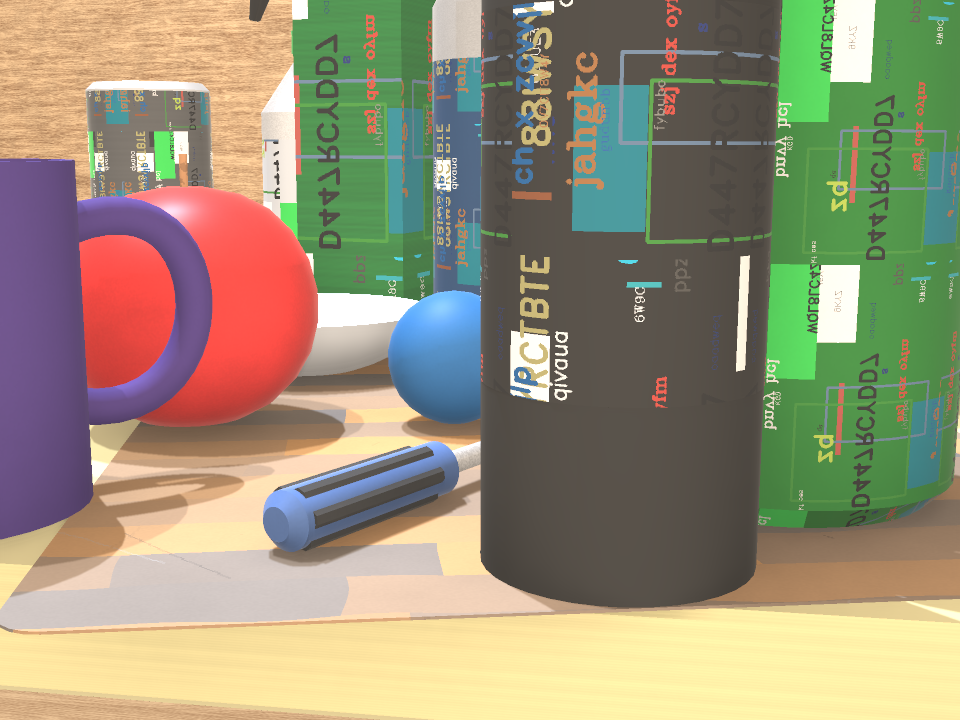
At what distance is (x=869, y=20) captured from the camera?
260 mm

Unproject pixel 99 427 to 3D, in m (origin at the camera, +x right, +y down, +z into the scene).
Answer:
(-0.122, 0.022, 0.388)

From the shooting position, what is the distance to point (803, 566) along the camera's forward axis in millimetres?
260

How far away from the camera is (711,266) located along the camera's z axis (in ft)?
0.75

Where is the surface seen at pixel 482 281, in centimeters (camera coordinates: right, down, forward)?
(0.1, -1.6, 25.1)

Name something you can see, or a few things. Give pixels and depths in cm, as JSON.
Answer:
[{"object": "ball", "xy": [439, 357], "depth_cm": 36.9}, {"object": "screwdriver", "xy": [363, 494], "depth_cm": 27.7}]

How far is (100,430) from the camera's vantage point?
1.260 ft

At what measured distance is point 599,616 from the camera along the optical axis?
0.24 m

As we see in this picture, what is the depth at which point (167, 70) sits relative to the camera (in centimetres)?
352.5

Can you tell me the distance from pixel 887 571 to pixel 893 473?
1.25 inches

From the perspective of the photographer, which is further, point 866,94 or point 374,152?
point 374,152

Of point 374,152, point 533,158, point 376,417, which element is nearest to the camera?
point 533,158

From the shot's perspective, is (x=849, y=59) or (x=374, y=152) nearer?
(x=849, y=59)

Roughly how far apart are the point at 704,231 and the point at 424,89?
398 mm

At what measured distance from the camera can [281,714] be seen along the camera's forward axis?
2031 millimetres

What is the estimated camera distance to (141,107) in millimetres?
635

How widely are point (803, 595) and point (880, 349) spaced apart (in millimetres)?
64

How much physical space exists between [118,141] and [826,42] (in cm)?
46.5
